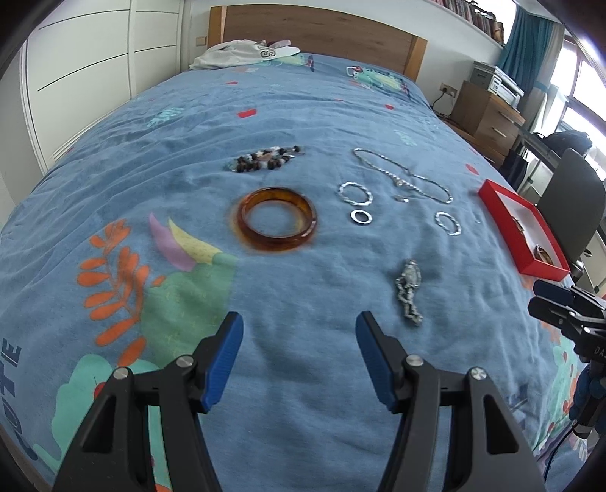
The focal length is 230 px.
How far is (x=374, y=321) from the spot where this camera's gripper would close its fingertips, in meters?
0.044

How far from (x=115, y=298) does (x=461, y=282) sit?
33.3 centimetres

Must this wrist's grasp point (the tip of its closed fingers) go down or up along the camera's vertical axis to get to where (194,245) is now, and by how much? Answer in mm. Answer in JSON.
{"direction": "up", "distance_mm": 43}

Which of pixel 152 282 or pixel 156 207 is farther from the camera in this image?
pixel 156 207

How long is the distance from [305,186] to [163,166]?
7.26 inches

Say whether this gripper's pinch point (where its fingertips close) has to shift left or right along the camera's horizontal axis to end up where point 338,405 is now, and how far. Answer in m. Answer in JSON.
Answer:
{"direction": "right", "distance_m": 0.026}

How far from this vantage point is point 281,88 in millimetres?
570

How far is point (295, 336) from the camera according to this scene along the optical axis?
159 millimetres

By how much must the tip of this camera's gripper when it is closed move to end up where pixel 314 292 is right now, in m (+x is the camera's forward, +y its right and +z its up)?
(0.050, 0.011, 0.005)

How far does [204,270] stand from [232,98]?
481 mm

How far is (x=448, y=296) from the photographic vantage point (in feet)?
0.633

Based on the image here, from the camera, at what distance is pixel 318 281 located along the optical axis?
18.7 centimetres

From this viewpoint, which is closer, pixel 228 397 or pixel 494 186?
pixel 228 397

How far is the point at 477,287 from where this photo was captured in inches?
7.91

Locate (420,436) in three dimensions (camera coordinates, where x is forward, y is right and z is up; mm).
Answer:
(43, 33, -50)

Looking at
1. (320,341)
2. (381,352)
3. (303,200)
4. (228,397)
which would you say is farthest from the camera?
(303,200)

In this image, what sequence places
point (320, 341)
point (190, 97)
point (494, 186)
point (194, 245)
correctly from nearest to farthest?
point (320, 341) → point (194, 245) → point (494, 186) → point (190, 97)

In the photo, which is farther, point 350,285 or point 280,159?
point 280,159

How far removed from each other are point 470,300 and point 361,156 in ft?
0.812

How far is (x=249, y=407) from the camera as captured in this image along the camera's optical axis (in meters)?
0.125

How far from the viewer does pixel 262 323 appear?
16.0cm

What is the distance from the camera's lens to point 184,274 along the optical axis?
0.171 metres

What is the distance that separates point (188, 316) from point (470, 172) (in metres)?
0.617

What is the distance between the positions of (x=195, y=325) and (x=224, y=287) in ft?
0.121

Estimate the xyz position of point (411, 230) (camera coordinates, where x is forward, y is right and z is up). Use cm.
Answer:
(23.8, 12.4, 2.7)

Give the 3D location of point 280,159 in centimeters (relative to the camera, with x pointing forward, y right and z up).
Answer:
(27.7, -2.5, 12.0)

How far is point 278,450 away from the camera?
0.108 metres
